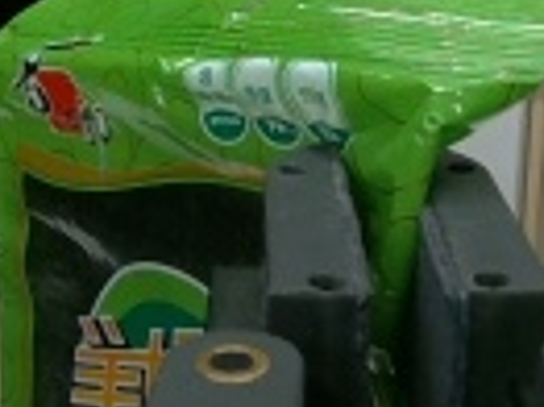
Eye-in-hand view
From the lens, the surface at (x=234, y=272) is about 101 mm away.
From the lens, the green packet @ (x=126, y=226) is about 141 mm away.
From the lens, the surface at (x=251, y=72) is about 122 mm away.
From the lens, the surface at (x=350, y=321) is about 79 mm away.
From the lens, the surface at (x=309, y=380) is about 80 mm away.
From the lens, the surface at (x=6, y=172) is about 154 mm away.
